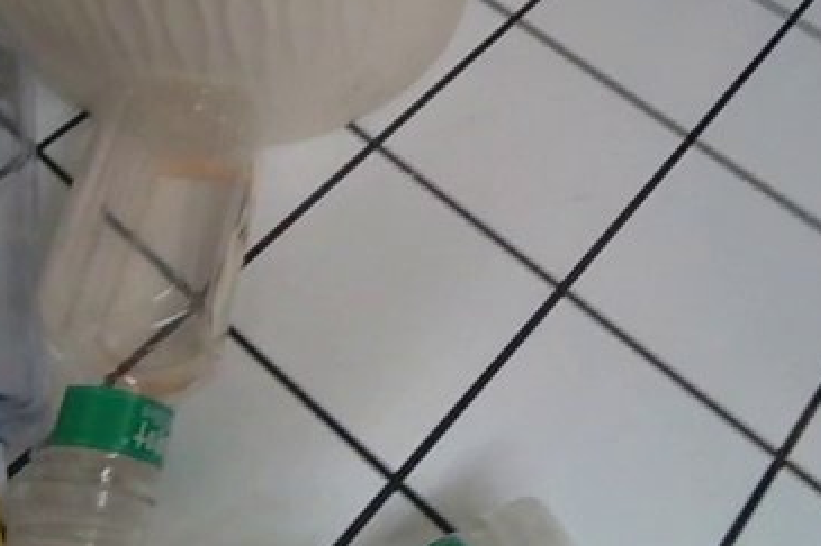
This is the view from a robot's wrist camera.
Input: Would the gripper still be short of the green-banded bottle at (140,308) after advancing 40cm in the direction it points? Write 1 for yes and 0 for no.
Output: 0
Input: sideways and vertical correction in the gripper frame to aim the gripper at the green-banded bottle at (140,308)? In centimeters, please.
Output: Left by 10.7cm, down by 12.1cm.
